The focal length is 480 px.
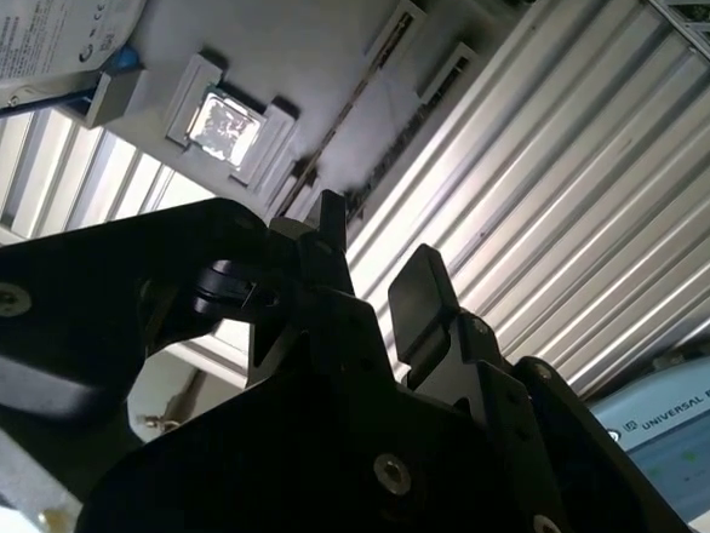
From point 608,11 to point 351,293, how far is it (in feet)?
0.813

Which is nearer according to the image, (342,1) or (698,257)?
(342,1)

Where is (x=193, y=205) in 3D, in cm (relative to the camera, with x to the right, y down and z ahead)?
(-3.5, -1.3, 10.5)

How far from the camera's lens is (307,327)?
88mm

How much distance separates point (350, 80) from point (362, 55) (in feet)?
0.049

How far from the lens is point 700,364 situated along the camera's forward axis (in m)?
0.334

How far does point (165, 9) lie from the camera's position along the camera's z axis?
25.4 cm

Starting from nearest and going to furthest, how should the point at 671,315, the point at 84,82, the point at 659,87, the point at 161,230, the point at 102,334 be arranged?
the point at 102,334, the point at 161,230, the point at 84,82, the point at 659,87, the point at 671,315

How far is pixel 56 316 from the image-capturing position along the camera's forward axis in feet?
0.224

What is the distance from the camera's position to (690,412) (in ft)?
1.140

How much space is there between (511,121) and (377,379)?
0.811ft

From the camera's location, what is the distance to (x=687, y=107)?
0.275 meters

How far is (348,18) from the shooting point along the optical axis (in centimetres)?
25.3

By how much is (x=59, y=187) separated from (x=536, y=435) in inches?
13.22

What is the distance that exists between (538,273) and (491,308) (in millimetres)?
42

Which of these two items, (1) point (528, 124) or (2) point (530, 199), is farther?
(2) point (530, 199)

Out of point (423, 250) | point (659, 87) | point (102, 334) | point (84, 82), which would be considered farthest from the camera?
point (659, 87)

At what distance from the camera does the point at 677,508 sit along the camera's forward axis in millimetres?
402

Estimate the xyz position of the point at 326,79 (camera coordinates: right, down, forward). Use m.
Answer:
(-0.016, -0.106, 0.268)

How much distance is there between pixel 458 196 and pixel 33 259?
0.265 m

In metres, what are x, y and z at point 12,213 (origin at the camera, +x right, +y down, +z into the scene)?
(-0.236, -0.036, 0.329)

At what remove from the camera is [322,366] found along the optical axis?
0.259 feet
